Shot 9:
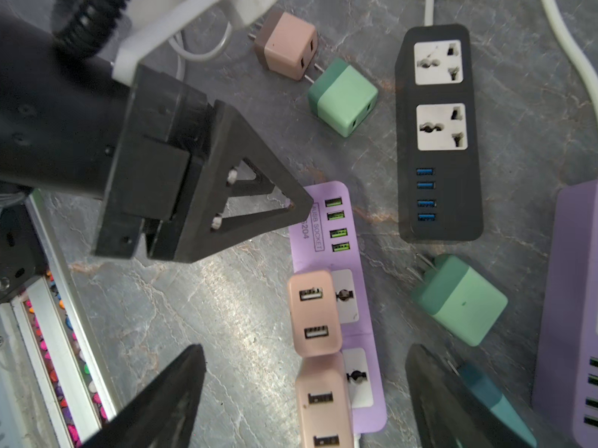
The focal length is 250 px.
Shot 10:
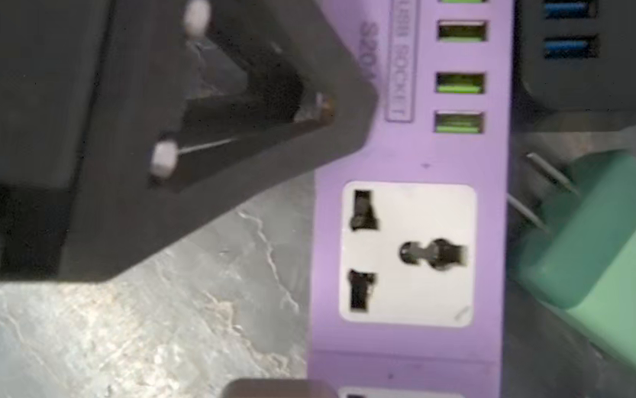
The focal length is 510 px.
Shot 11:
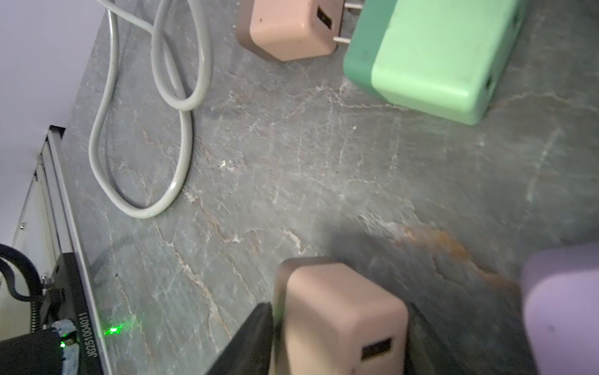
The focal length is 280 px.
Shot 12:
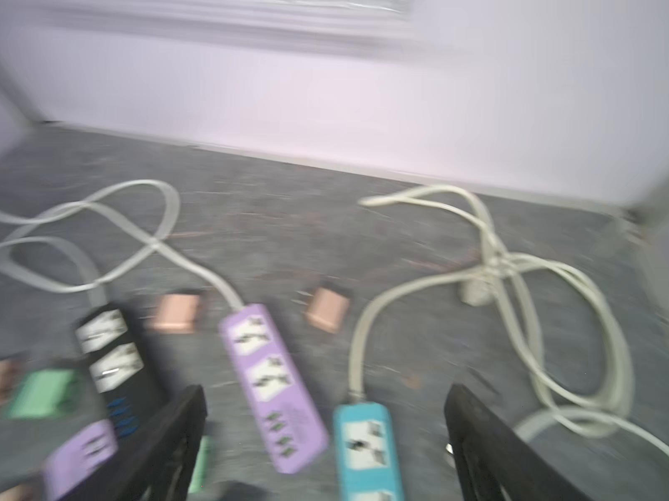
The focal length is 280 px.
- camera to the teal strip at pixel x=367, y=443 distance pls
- 10.6 in
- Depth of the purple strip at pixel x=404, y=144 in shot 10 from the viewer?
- 5.3 in
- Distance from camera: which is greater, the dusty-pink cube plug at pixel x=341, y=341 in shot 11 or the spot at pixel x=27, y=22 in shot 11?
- the spot at pixel x=27, y=22 in shot 11
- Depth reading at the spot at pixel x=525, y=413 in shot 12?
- 12.4 in
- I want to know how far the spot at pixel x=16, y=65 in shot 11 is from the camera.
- 15.8 in
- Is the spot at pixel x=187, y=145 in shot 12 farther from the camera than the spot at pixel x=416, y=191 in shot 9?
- yes
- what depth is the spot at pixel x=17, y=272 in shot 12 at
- 15.2 in
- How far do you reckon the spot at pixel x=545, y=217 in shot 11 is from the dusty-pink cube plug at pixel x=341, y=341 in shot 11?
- 2.6 in
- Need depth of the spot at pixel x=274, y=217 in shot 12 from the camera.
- 17.7 in
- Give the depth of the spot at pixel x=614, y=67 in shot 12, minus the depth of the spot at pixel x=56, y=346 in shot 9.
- 4.6 in
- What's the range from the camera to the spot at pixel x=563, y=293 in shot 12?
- 15.4 in
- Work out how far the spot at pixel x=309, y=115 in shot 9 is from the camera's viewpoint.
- 9.1 in
